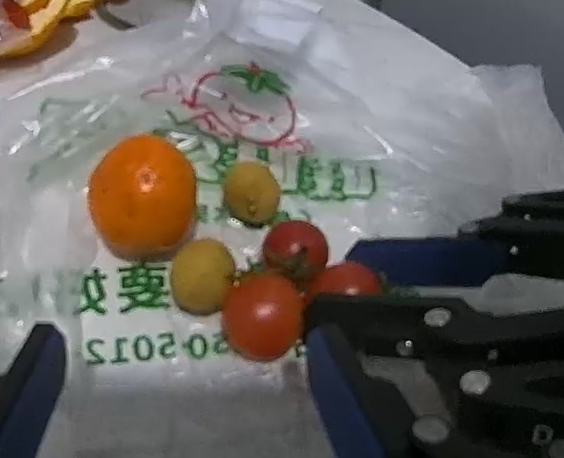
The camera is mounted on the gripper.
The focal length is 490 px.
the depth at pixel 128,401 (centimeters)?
Roughly 14.6cm from the viewpoint.
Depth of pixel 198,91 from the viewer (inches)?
Depth: 8.4in.
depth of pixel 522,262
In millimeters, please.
Estimated at 160mm.
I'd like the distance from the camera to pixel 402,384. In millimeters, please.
Roughly 167mm.
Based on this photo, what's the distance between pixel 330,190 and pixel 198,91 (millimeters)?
Roughly 77mm.
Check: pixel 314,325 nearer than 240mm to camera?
Yes.
